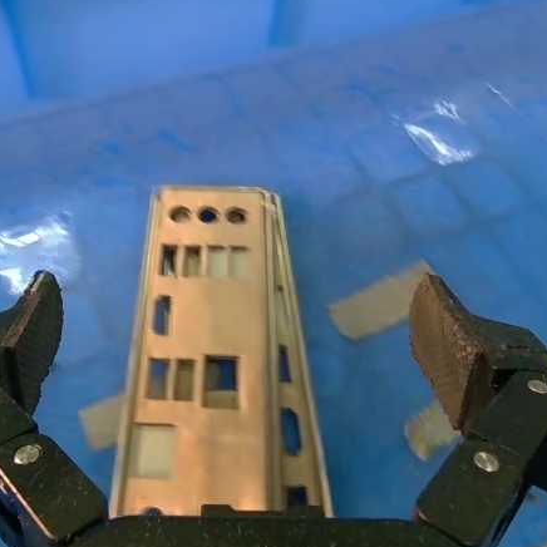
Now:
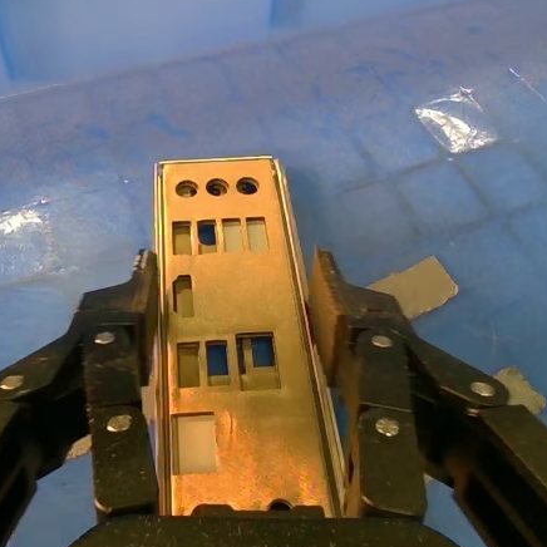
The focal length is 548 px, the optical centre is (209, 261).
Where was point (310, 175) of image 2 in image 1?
[311, 186]
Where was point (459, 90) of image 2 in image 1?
[444, 107]
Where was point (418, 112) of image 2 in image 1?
[407, 127]
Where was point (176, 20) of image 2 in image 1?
[184, 43]
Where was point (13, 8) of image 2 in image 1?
[36, 33]
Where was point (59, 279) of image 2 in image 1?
[86, 285]
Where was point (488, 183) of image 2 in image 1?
[472, 193]
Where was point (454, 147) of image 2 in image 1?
[441, 159]
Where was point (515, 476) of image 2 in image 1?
on the gripper
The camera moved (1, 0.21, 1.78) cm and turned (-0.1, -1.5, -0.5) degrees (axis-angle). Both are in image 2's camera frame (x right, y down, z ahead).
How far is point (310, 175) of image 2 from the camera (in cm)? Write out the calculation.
In image 1: (311, 186)
Lens distortion: small
With the camera's turn undone = (311, 186) rotated by (0.1, 1.5, 0.5) degrees = (327, 186)
Shift in x = 327 - 310 = 17 px
Pixels from centre = 327 - 209 = 118 px
Depth = (focal length * move right - pixels from centre * move ahead) / shift = (548 * 1 - 118 * 1.78) / 17 = (548 - 210.04) / 17 = 337.96 / 17 = 19.9 cm
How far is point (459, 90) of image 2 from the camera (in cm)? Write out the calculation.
In image 1: (444, 107)
Lens distortion: small
With the camera's turn undone = (444, 107) rotated by (0.1, 1.5, 0.5) degrees = (463, 106)
Shift in y = 106 - 90 = 16 px
Pixels from centre = 106 - 261 = -155 px
Depth = (focal length * move down - pixels from centre * move ahead) / shift = (548 * 0.21 - (-155) * 1.78) / 16 = (115.08 - (-275.9)) / 16 = 390.98 / 16 = 24.4 cm
